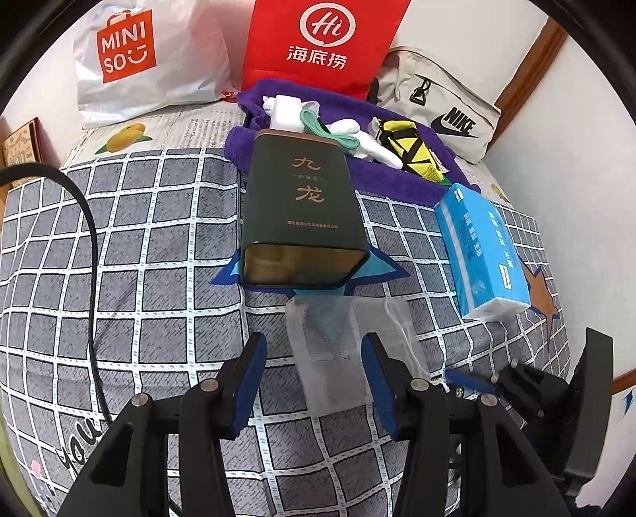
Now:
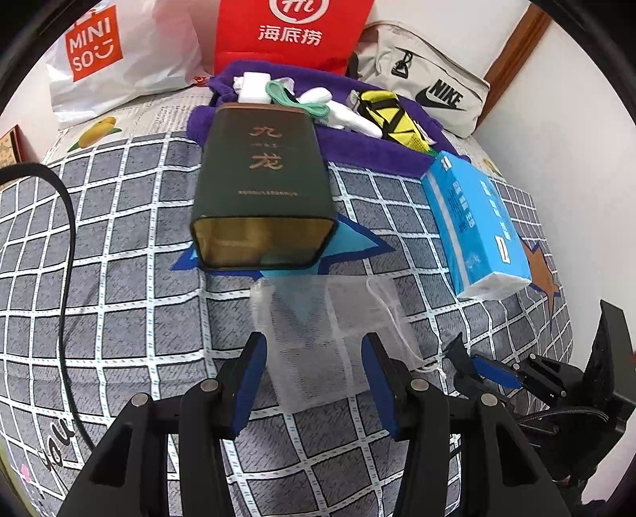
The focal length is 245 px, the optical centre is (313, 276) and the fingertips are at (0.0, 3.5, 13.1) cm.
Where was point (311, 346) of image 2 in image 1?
[337, 358]
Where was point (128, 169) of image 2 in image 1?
[164, 181]
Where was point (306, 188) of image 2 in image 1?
[345, 222]
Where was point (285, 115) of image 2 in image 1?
[320, 146]
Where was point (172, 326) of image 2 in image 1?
[213, 336]
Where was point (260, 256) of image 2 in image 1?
[294, 276]
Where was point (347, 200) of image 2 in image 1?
[370, 227]
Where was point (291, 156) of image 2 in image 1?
[330, 189]
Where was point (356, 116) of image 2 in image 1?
[379, 146]
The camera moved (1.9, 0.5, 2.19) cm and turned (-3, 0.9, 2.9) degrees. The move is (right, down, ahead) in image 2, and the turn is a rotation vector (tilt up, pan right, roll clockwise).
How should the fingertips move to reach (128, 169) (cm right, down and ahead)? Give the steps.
Match in image 1: (164, 181)
Lens distortion: too large to triangulate
Depth by eye: about 15.9 cm
Right of the camera: about -16.8 cm
Down from the camera: about -9.8 cm
Offset = (right, down, depth) - fingertips = (-16.8, -9.8, 15.9) - (0.0, 3.5, 13.1) = (-16.8, -13.3, 2.8) cm
Between the fingers? no
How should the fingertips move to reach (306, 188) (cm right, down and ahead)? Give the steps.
Match in image 1: (345, 222)
Lens distortion: small
Corrected for the turn = (345, 222) rotated by (3, -0.9, -2.9) degrees = (338, 207)
Parallax in x = 338 - 306 = 32 px
Pixels from centre = 338 - 313 = 25 px
Depth = (focal length * move right - pixels from centre * move ahead) / parallax = (245 * 1.9 - 25 * 2.19) / 32 = (465.5 - 54.75) / 32 = 410.75 / 32 = 12.8 cm
Right of the camera: about -0.4 cm
Down from the camera: about -4.8 cm
Offset = (right, down, depth) - fingertips = (-0.4, -4.8, 12.8) - (0.0, 3.5, 13.1) = (-0.4, -8.3, -0.3) cm
Between the fingers? no
